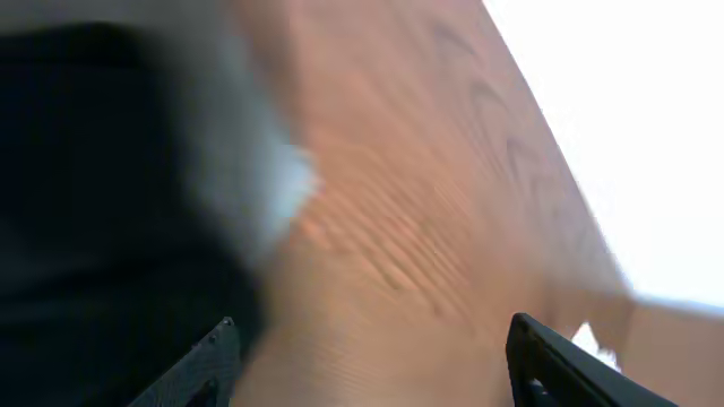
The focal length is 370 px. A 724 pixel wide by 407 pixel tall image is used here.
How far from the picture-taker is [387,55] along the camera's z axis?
0.336 meters

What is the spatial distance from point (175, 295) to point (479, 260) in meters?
0.361

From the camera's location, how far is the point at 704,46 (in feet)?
1.265

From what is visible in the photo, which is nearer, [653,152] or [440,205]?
[440,205]

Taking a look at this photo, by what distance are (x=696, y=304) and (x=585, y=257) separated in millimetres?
449

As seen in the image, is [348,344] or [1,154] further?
[348,344]

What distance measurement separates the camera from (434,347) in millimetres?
416

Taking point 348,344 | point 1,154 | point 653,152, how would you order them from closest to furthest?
point 1,154 → point 348,344 → point 653,152

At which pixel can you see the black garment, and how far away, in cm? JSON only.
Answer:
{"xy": [102, 204], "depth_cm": 19.4}

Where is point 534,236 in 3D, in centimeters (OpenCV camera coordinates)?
(26.9, 5.3, 58.2)

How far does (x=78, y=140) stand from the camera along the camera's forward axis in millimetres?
186

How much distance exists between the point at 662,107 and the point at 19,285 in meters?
0.644

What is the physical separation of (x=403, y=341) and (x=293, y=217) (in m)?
0.189

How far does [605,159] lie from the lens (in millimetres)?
598

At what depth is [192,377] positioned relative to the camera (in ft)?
0.241

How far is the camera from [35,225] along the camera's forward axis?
0.176 metres

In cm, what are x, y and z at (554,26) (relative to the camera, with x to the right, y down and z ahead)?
(22.4, -21.0, 43.0)

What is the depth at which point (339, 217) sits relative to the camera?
12.17 inches
